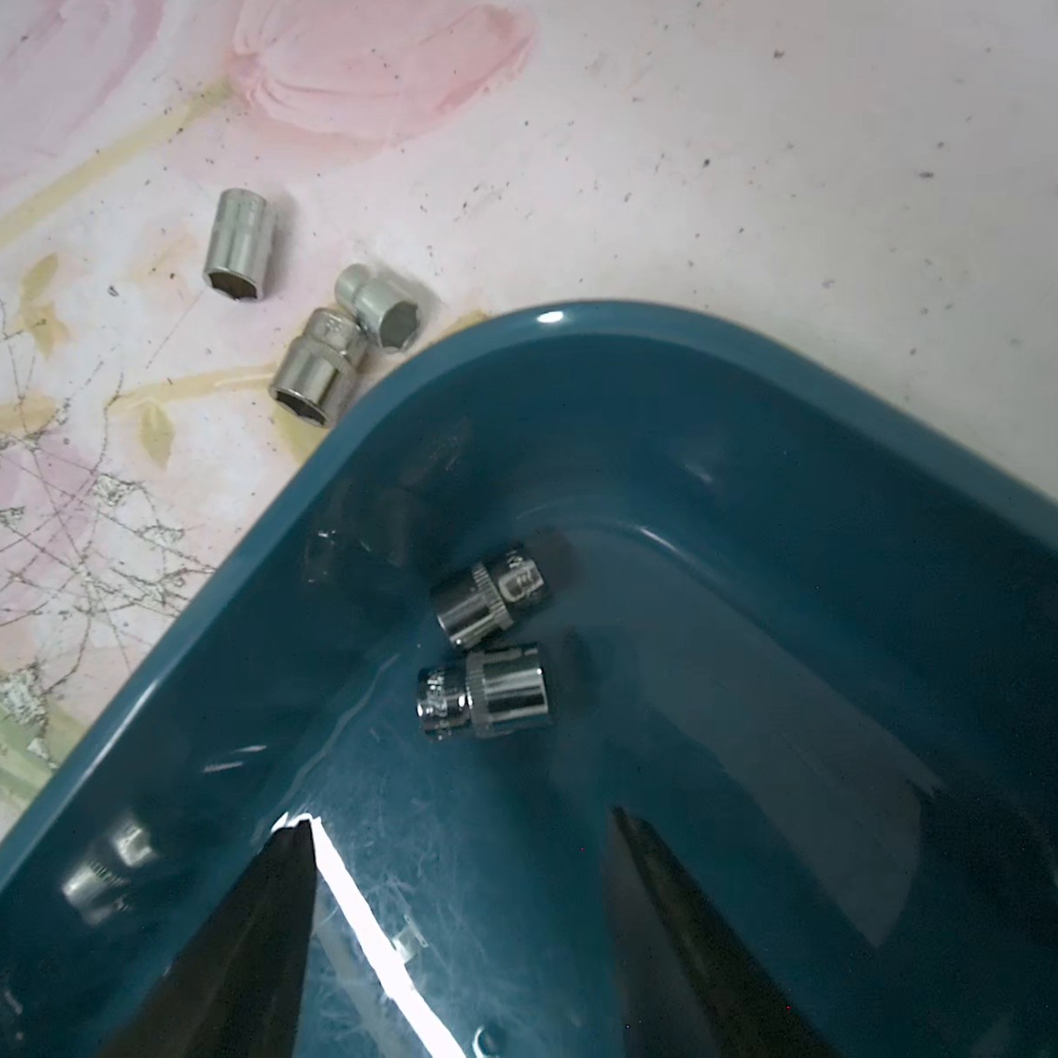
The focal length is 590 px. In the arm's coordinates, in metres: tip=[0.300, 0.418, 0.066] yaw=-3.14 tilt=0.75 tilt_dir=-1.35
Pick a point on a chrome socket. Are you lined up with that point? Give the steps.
Chrome socket: pixel (488, 696)
Going straight down, the gripper lands at: (493, 805)
Offset right in the image: about 0.001 m
Offset up in the image: about 0.023 m
Image right, in the arm's axes = (cos(yaw), sin(yaw)) = (cos(-3.14), sin(-3.14)) = (-1.000, -0.002)
Image up, in the arm's axes = (-sin(yaw), cos(yaw)) = (0.002, -1.000)
Move = offset right * image right + offset up * image up = 0.001 * (-1.000, -0.002) + 0.023 * (0.002, -1.000) = (-0.001, -0.023) m
New position = tip + move = (0.300, 0.418) + (-0.001, -0.023) = (0.299, 0.395) m
Distance to move = sqrt((-0.001)^2 + (-0.023)^2) = 0.023 m
Lined up (within 0.02 m)? 0.023 >= 0.02, so no
